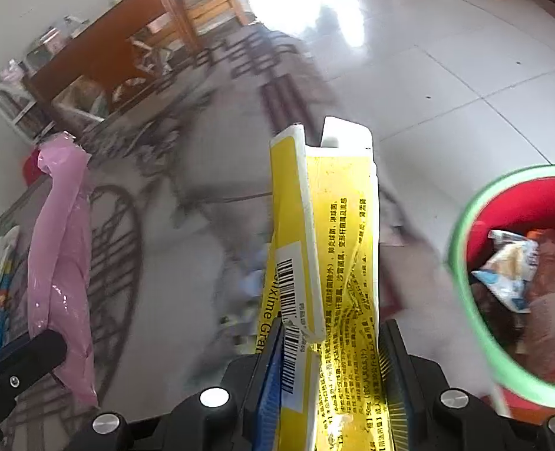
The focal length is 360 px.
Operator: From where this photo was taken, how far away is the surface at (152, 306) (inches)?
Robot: 13 in
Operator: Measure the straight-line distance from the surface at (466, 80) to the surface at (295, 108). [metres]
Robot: 1.34 m
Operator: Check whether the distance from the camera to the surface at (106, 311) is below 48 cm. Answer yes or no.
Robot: yes
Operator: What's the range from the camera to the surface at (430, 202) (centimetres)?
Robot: 109 cm
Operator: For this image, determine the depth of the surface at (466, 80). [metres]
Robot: 1.35 m
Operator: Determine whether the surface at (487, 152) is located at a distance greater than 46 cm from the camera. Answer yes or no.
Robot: yes
